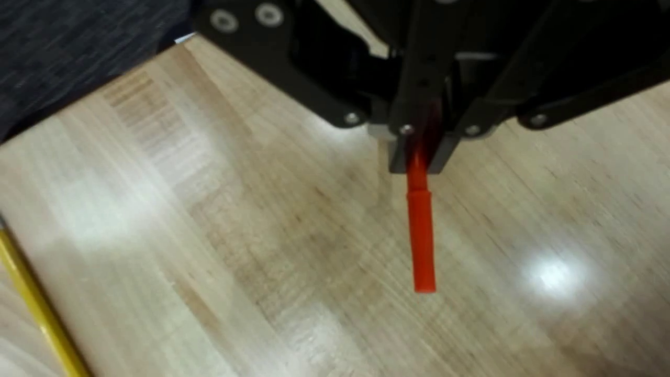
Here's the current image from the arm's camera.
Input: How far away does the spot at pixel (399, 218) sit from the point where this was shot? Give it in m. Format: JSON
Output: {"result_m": 0.185}
